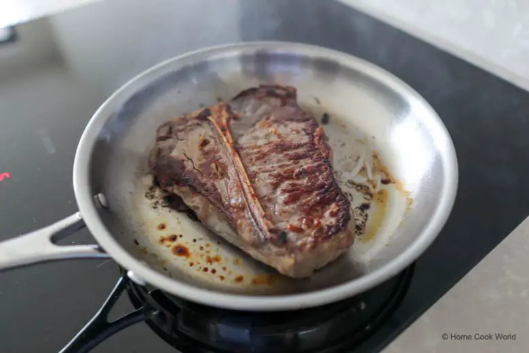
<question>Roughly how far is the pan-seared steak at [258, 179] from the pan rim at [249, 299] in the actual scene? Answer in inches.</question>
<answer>About 4.6 inches</answer>
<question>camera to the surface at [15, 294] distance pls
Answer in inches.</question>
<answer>About 20.1 inches</answer>
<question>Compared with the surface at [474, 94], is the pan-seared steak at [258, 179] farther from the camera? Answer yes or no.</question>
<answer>No</answer>
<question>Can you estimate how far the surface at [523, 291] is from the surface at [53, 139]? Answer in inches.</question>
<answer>About 16.2 inches</answer>
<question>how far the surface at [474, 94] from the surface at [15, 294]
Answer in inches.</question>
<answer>About 17.8 inches</answer>
